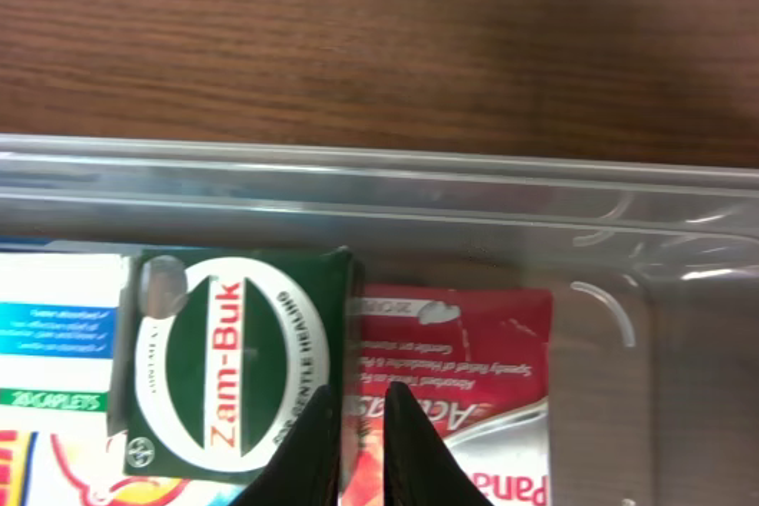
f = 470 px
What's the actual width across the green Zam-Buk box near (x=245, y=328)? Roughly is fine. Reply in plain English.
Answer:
I'd estimate 2 in.
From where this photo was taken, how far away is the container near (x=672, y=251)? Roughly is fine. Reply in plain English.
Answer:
Close to 7 in.
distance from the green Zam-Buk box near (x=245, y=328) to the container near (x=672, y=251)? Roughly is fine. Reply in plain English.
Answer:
Close to 6 in.
